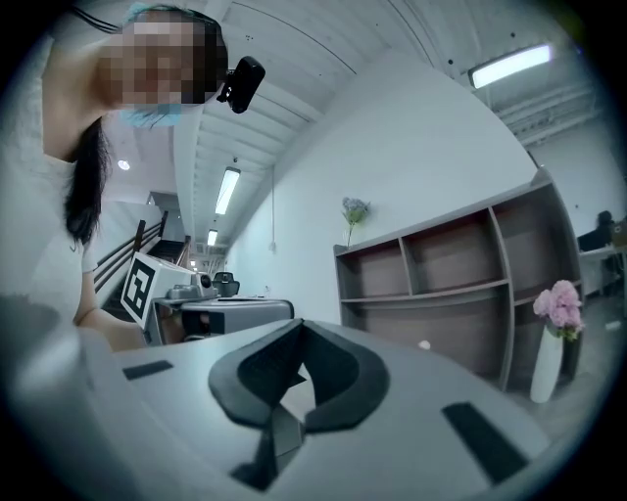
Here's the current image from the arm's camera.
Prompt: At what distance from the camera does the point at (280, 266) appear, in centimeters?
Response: roughly 145.8 centimeters

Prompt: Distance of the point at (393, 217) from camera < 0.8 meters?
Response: yep

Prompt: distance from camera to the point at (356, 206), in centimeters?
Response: roughly 72.3 centimeters

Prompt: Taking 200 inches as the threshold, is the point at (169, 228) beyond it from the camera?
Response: nope

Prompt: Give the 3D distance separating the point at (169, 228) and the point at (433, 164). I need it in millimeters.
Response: roughly 5096 millimeters

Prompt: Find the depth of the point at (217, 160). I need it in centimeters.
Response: roughly 175.7 centimeters

